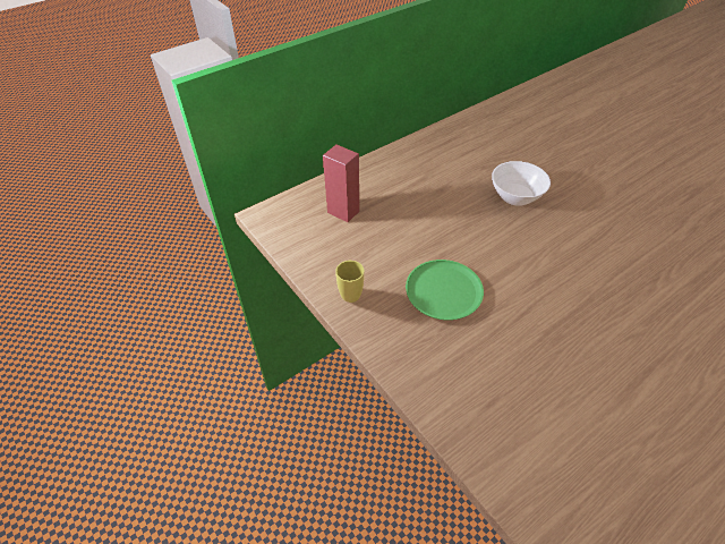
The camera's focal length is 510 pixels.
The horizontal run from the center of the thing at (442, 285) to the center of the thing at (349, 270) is 16.3 centimetres.
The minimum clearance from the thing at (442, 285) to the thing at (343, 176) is 17.9 centimetres.
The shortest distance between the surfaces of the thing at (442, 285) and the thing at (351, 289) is 7.5 centimetres.
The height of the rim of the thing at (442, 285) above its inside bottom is 0.8 centimetres.
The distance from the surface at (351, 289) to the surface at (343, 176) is 22.1 centimetres.
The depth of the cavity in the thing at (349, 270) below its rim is 5.8 centimetres.
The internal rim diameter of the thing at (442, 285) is 12.9 centimetres.
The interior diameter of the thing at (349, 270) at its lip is 4.4 centimetres.
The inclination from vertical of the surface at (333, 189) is 0 degrees.
